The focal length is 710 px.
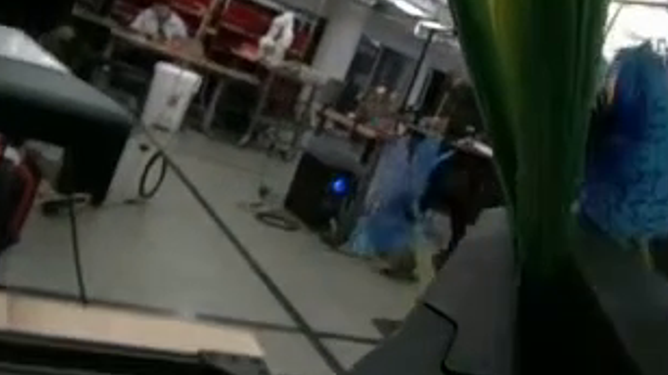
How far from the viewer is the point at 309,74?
4.816m

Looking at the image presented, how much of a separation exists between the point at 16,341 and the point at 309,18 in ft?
14.231

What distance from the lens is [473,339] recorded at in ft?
0.216

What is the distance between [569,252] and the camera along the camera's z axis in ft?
0.274

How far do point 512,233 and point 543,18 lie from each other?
0.091 ft

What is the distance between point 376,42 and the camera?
15.546 feet

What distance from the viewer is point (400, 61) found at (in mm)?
4745

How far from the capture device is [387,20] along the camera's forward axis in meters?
4.705

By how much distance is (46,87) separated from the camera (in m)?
0.889

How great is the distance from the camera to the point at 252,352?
2.414ft

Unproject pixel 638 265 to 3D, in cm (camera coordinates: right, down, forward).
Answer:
(3.6, 1.0, 8.0)

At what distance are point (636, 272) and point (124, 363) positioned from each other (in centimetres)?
59.2

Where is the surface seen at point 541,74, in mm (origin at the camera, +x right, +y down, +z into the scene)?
(25, -14, 82)

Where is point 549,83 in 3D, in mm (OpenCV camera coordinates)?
(26, -13, 82)

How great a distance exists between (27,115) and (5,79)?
4.7 centimetres

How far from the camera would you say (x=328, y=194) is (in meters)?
4.946

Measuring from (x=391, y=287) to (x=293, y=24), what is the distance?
6.066 ft
